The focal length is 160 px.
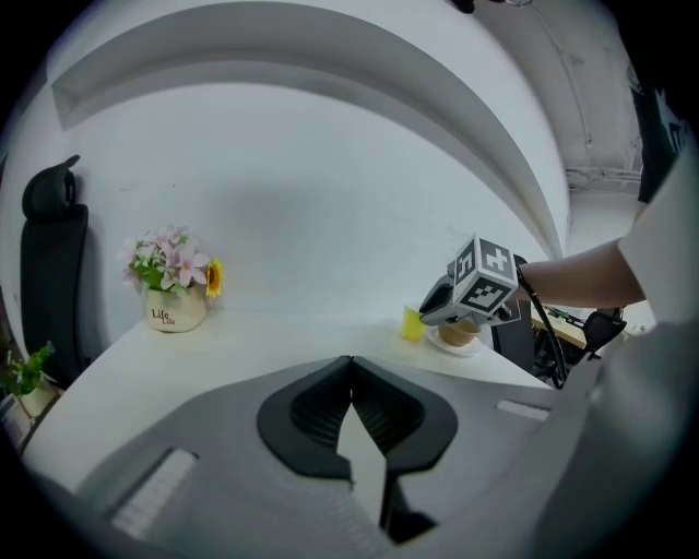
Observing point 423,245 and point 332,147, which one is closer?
point 332,147

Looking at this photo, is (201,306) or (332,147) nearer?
(201,306)

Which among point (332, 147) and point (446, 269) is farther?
point (446, 269)

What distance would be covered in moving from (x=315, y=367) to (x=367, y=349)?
0.240 m

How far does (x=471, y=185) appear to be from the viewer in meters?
0.517

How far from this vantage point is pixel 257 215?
0.325 meters

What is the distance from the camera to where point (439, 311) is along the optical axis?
0.273 m

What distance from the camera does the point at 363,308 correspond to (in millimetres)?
475

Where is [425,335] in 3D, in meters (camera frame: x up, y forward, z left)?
(-0.148, 0.382, -0.191)

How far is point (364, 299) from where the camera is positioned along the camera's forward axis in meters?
0.469

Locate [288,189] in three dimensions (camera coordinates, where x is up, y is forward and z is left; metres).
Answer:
(0.199, 0.334, 0.138)

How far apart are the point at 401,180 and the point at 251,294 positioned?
499 mm

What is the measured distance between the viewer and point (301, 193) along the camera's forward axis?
0.346 metres

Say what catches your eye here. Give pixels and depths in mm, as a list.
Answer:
- tan bowl [460,332]: 324 mm
- white saucer [441,343]: 341 mm

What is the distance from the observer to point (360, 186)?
15.19 inches

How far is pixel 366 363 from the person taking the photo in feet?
0.314

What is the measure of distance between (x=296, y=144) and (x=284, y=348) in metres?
0.436

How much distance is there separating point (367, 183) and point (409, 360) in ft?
1.378
